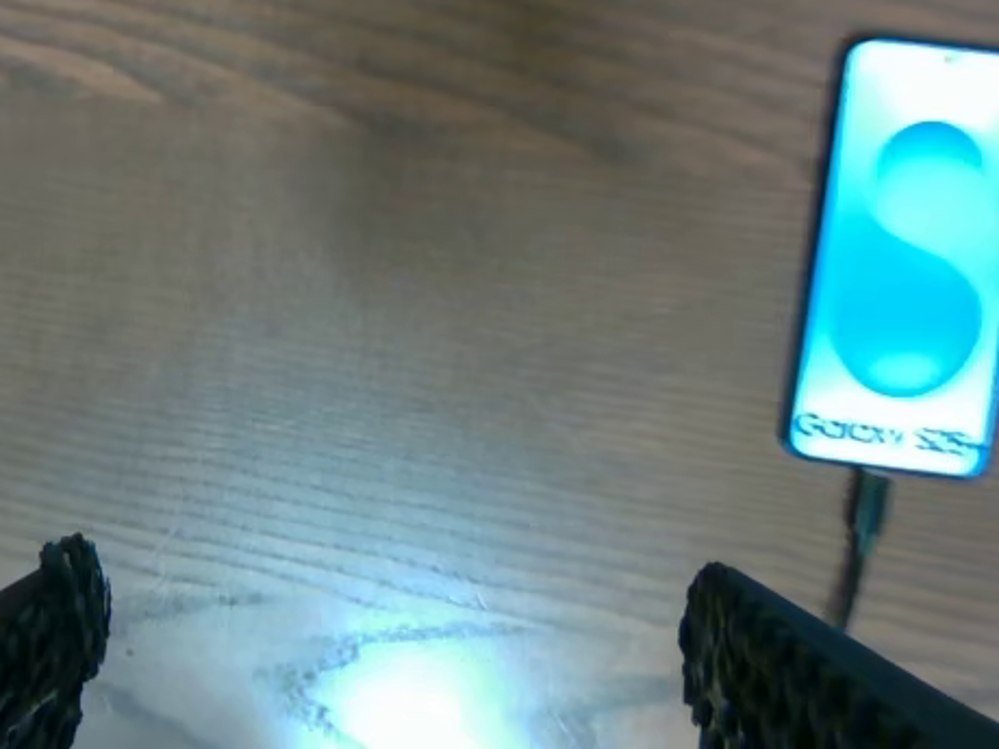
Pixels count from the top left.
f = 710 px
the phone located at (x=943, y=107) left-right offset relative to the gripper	right: 20.3 centimeters
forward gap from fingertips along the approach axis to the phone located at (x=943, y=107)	20.3 centimeters
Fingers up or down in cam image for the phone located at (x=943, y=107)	up
